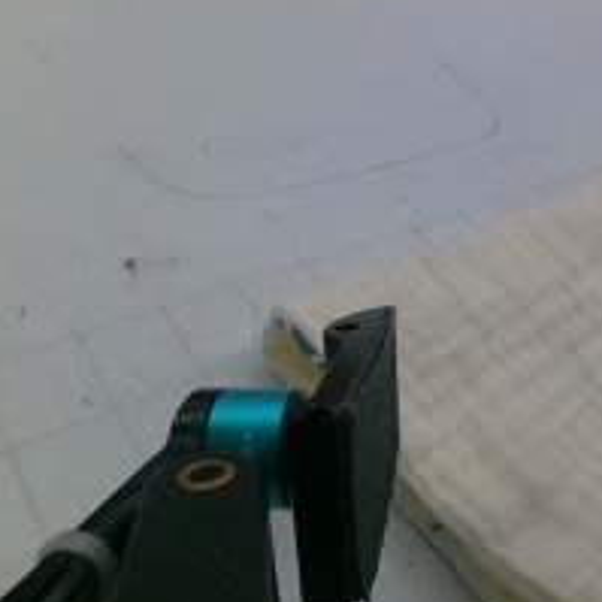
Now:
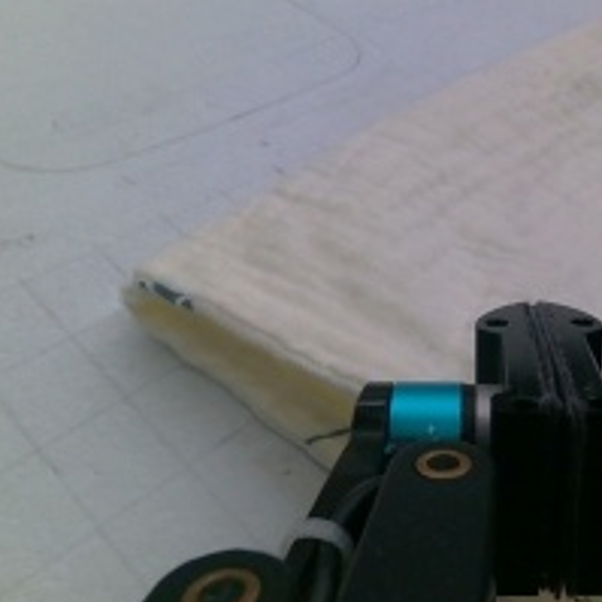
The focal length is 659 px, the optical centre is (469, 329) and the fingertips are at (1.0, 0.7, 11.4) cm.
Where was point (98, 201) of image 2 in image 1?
[239, 233]
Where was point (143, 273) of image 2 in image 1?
[283, 313]
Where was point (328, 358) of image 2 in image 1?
[456, 448]
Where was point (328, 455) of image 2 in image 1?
[451, 546]
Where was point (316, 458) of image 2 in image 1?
[439, 548]
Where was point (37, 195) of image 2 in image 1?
[183, 217]
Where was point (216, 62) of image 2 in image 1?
[360, 108]
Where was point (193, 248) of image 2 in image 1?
[334, 298]
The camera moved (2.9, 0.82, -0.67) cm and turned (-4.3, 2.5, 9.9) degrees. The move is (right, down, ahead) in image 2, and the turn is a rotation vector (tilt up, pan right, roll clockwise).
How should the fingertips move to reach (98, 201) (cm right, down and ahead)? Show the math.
In image 1: (239, 233)
Lens distortion: small
With the camera's turn undone = (239, 233) rotated by (4.3, -2.5, -9.9) degrees = (186, 225)
Parallax in x = 186 - 98 = 88 px
Pixels from centre = 186 - 469 = -283 px
Depth = (focal length × move right - pixels from centre × move ahead) / parallax = (659 × 2.9 - (-283) × (-0.67)) / 88 = (1911.1 - 189.61) / 88 = 1721.49 / 88 = 19.6 cm
Right of the camera = (x - centre x) × depth / focal length = (98 - 469) × 19.6 / 659 = -11.0 cm
Down from the camera = (y - centre y) × depth / focal length = (201 - 329) × 19.6 / 659 = -3.8 cm
From the fingertips = (right, down, depth) - fingertips = (-11.0, -3.8, 19.6) - (1.0, 0.7, 11.4) = (-12.0, -4.5, 8.2) cm
Between the fingers? no
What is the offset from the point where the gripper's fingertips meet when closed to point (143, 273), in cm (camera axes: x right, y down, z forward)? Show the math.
In image 1: (283, 313)
Lens distortion: small
With the camera's turn undone = (283, 313) rotated by (4.3, -2.5, -9.9) degrees = (247, 298)
Parallax in x = 247 - 143 = 104 px
Pixels from centre = 247 - 469 = -222 px
Depth = (focal length × move right - pixels from centre × move ahead) / parallax = (659 × 2.9 - (-222) × (-0.67)) / 104 = (1911.1 - 148.74) / 104 = 1762.36 / 104 = 16.9 cm
Right of the camera = (x - centre x) × depth / focal length = (143 - 469) × 16.9 / 659 = -8.4 cm
Down from the camera = (y - centre y) × depth / focal length = (273 - 329) × 16.9 / 659 = -1.4 cm
From the fingertips = (right, down, depth) - fingertips = (-8.4, -1.4, 16.9) - (1.0, 0.7, 11.4) = (-9.4, -2.1, 5.5) cm
Between the fingers? no
